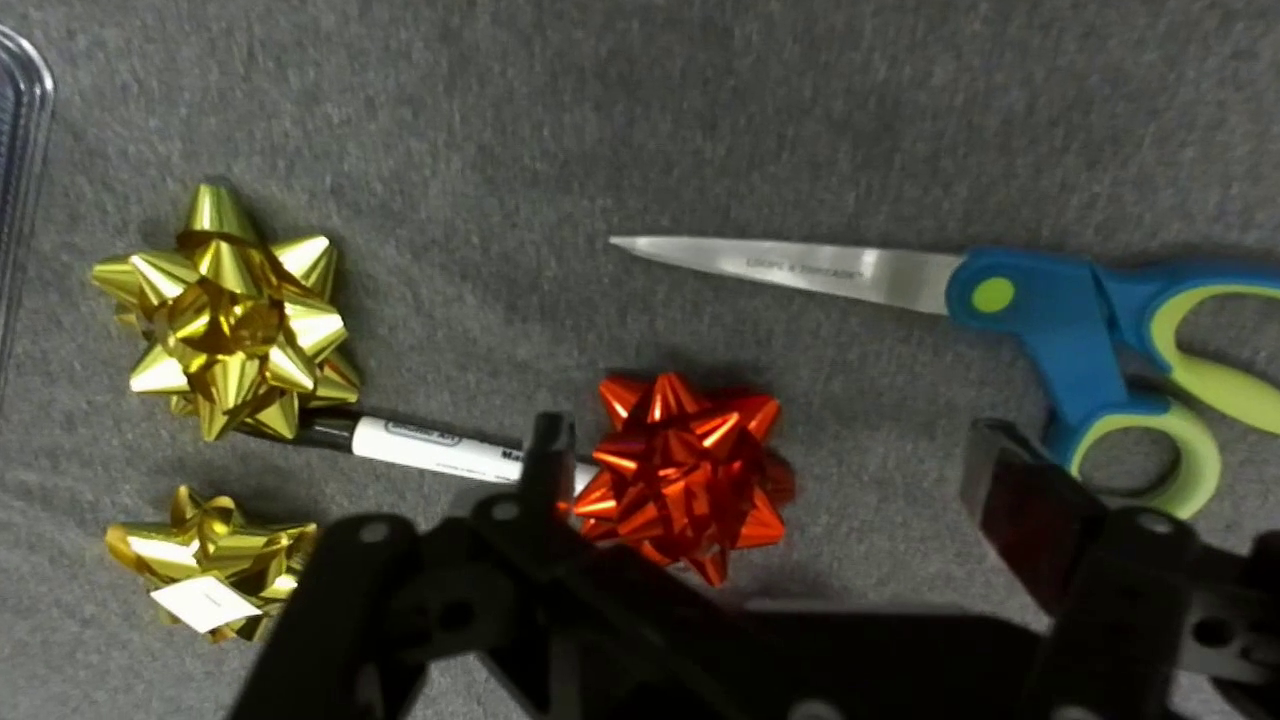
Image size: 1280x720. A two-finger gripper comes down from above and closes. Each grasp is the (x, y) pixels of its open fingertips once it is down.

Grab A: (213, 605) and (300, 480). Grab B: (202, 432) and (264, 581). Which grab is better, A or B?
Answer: A

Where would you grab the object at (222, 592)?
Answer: [[124, 467], [324, 585]]

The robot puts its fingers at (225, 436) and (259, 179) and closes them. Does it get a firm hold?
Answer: Yes

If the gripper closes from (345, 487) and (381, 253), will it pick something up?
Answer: No

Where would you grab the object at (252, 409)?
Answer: [[244, 437], [259, 183]]

